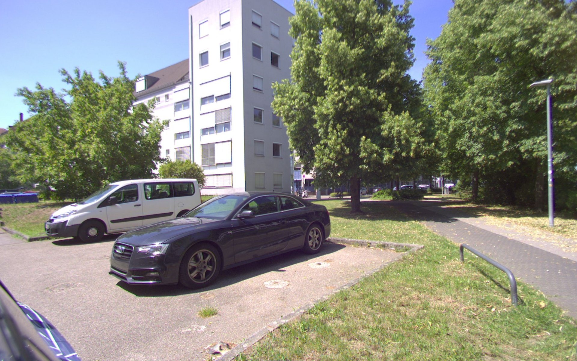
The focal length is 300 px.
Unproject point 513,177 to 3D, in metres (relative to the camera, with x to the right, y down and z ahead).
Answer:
(14.93, -0.13, 19.55)

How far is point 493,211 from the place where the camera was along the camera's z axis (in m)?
14.7

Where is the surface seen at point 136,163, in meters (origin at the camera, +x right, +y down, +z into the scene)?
(-8.46, -0.91, 17.19)

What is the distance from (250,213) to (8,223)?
1498 centimetres

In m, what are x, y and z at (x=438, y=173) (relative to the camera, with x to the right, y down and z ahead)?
(6.71, -0.27, 13.06)

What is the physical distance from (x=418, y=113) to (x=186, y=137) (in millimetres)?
25393

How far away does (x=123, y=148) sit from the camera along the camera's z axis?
16886 mm

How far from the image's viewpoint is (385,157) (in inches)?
460

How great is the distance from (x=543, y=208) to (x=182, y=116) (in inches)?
1213

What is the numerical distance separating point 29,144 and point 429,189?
56897mm

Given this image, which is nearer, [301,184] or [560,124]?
[560,124]

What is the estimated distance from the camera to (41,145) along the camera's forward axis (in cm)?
1713

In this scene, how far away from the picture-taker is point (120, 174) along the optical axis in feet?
59.3

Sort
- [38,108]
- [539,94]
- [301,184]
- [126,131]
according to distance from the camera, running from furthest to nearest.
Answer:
1. [301,184]
2. [38,108]
3. [126,131]
4. [539,94]

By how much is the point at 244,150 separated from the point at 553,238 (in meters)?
22.8

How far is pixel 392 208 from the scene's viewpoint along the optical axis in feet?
60.7

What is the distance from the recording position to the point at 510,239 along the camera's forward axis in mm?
7458

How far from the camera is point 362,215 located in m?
14.8

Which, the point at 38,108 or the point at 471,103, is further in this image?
the point at 38,108

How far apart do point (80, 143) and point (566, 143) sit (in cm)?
2213

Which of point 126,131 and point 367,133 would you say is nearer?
point 367,133

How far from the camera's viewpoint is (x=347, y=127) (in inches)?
503

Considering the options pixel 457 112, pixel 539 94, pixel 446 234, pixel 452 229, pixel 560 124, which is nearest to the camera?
pixel 446 234
